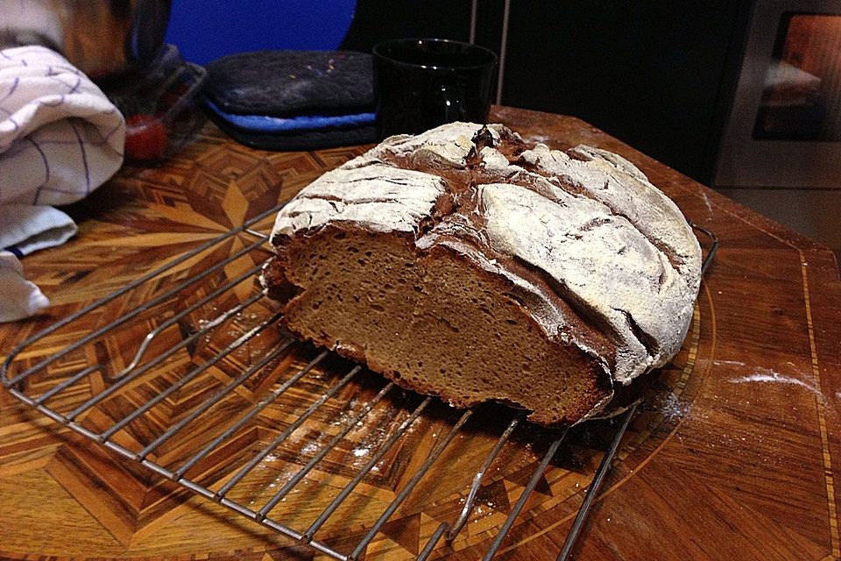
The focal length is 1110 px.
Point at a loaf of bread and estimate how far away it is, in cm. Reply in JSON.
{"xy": [490, 270], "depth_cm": 62.1}
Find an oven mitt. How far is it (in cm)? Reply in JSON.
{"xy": [293, 98], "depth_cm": 96.3}
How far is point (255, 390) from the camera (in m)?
0.671
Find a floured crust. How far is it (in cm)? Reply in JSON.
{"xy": [529, 231], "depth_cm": 62.9}
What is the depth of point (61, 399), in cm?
65.3
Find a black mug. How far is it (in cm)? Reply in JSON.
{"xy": [430, 84], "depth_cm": 83.3}
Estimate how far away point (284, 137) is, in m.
0.954
